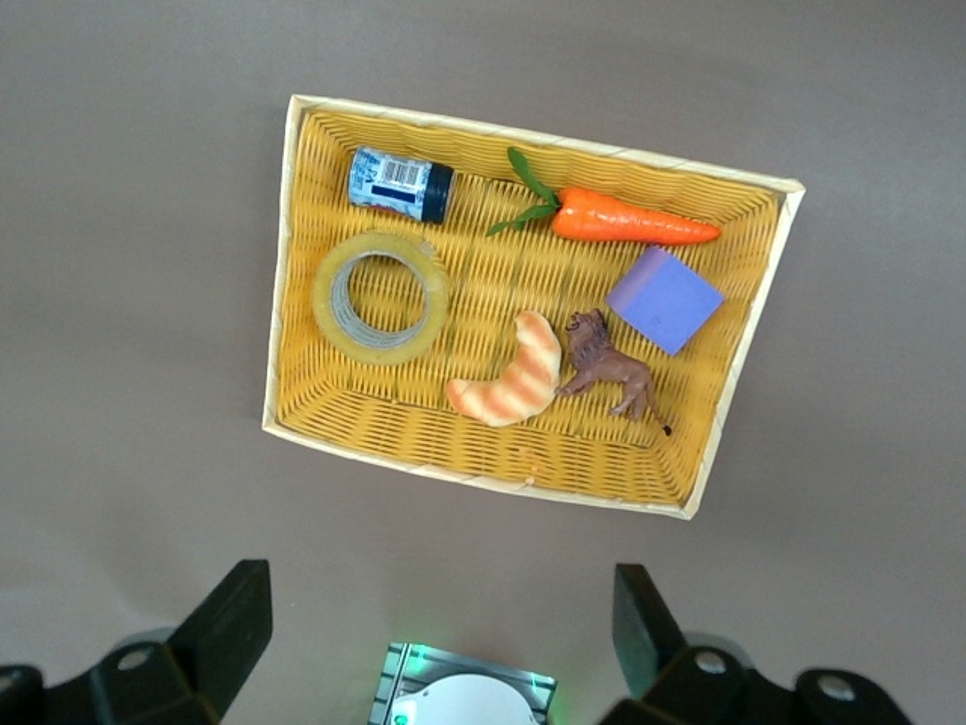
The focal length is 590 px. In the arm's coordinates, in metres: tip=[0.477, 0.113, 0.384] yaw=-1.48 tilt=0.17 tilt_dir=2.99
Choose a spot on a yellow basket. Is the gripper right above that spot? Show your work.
Yellow basket: pixel (384, 416)
Where the gripper would land: (486, 315)
Gap right in the picture: about -0.096 m
Gap up in the picture: about -0.091 m
Picture right, in the arm's axes = (cos(yaw), sin(yaw)) = (cos(-1.48), sin(-1.48)) = (0.091, -0.996)
Picture up, in the arm's axes = (-sin(yaw), cos(yaw)) = (0.996, 0.091)
Move = gap right * picture right + gap up * picture up = -0.096 * (0.091, -0.996) + (-0.091) * (0.996, 0.091) = (-0.099, 0.087) m
Target = tip + move = (0.477, 0.113) + (-0.099, 0.087) = (0.378, 0.200) m
Distance to move = sqrt((-0.099)^2 + 0.087^2) = 0.132 m
Lined up (within 0.02 m)? 0.132 >= 0.02, so no
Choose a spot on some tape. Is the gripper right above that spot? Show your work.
Tape: pixel (370, 346)
Where the gripper would land: (486, 315)
Gap right in the picture: about -0.097 m
Gap up in the picture: about -0.016 m
Picture right, in the arm's axes = (cos(yaw), sin(yaw)) = (cos(-1.48), sin(-1.48)) = (0.091, -0.996)
Picture up, in the arm's axes = (-sin(yaw), cos(yaw)) = (0.996, 0.091)
Move = gap right * picture right + gap up * picture up = -0.097 * (0.091, -0.996) + (-0.016) * (0.996, 0.091) = (-0.025, 0.095) m
Target = tip + move = (0.477, 0.113) + (-0.025, 0.095) = (0.452, 0.208) m
Distance to move = sqrt((-0.025)^2 + 0.095^2) = 0.098 m
Lined up (within 0.02 m)? 0.098 >= 0.02, so no
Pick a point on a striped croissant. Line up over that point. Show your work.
Striped croissant: pixel (521, 393)
Where the gripper would land: (486, 315)
Gap right in the picture: about 0.031 m
Gap up in the picture: about -0.061 m
Picture right, in the arm's axes = (cos(yaw), sin(yaw)) = (cos(-1.48), sin(-1.48)) = (0.091, -0.996)
Picture up, in the arm's axes = (-sin(yaw), cos(yaw)) = (0.996, 0.091)
Move = gap right * picture right + gap up * picture up = 0.031 * (0.091, -0.996) + (-0.061) * (0.996, 0.091) = (-0.058, -0.036) m
Target = tip + move = (0.477, 0.113) + (-0.058, -0.036) = (0.419, 0.077) m
Distance to move = sqrt((-0.058)^2 + (-0.036)^2) = 0.068 m
Lined up before moving (within 0.02 m)? 0.068 >= 0.02, so no
